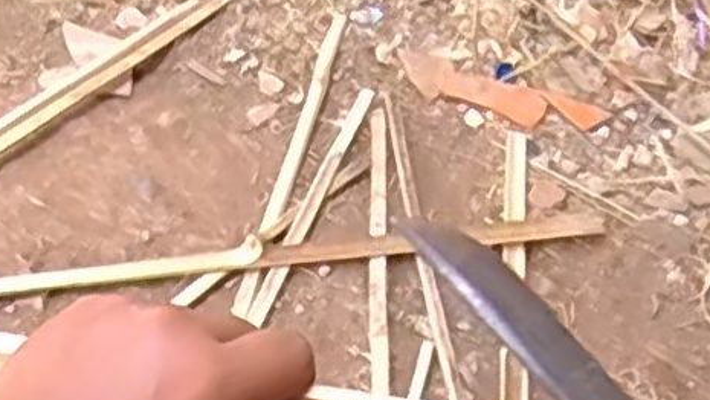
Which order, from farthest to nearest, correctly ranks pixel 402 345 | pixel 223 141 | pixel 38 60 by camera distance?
pixel 38 60
pixel 223 141
pixel 402 345

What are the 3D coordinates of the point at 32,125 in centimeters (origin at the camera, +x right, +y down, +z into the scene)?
(-43.5, -10.0, 128.6)

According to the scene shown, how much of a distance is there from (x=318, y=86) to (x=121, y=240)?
16.64 inches

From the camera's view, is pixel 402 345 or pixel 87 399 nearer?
pixel 87 399

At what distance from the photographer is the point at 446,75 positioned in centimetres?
145.2

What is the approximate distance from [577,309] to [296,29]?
2.172ft

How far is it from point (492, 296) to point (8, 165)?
1.034 m

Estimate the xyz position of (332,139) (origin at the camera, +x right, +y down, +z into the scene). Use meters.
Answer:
(-0.032, -0.083, 1.322)

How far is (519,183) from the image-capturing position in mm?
1277

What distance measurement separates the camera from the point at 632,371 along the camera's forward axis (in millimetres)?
1066

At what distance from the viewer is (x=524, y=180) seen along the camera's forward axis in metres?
1.283

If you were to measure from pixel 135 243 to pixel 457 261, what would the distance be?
85.4cm

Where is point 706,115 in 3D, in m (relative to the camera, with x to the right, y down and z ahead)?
(0.496, -0.119, 1.392)

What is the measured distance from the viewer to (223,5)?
5.132 feet

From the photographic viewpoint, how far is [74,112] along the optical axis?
1322 mm

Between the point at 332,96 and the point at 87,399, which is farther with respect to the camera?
the point at 332,96

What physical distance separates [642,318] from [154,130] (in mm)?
679

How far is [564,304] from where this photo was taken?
112.9 cm

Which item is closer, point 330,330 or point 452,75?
point 330,330

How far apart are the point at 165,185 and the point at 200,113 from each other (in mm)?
172

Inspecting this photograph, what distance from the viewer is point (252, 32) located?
151.2 cm

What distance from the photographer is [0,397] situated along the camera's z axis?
0.339 metres

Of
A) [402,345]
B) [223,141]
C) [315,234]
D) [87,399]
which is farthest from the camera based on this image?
[223,141]
